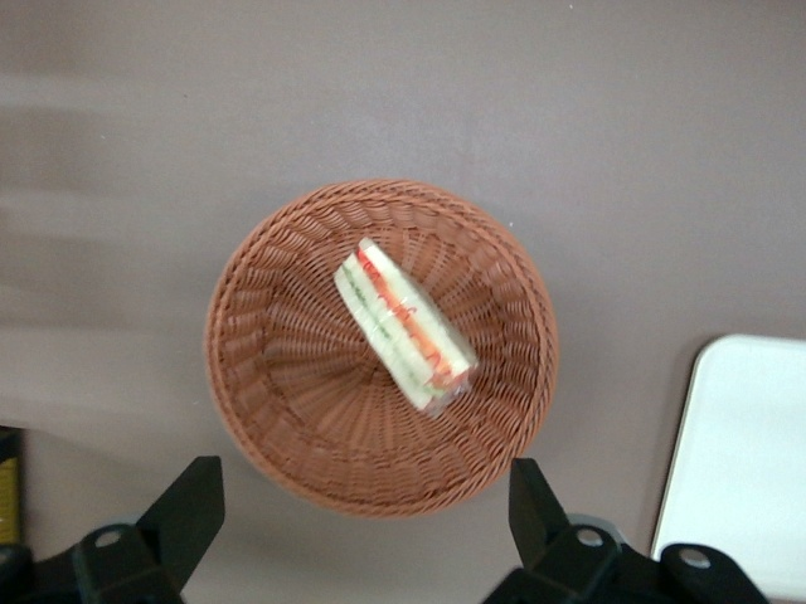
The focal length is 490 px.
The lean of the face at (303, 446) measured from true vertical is 40°.
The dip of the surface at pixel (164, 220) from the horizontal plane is 0°.
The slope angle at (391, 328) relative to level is 43°.
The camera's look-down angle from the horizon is 79°.
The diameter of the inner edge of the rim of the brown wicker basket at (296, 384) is 274 millimeters.
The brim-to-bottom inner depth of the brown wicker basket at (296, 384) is 44 millimeters.
